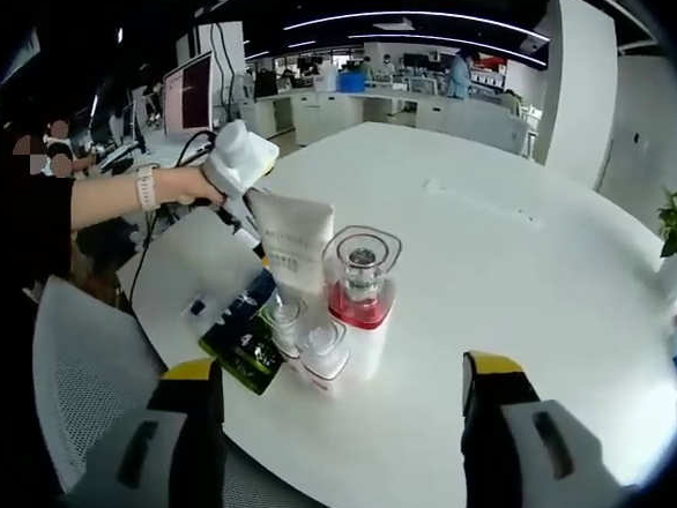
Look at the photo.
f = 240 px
Between the spot at column 437, row 419 and the spot at column 262, row 320, the one closer to the camera is the spot at column 437, row 419.
Going straight from the spot at column 299, row 322 to the spot at column 455, row 208 covers 42 centimetres.
Straight-line distance, the spot at column 262, row 320 to the spot at column 451, row 188: 48 centimetres.
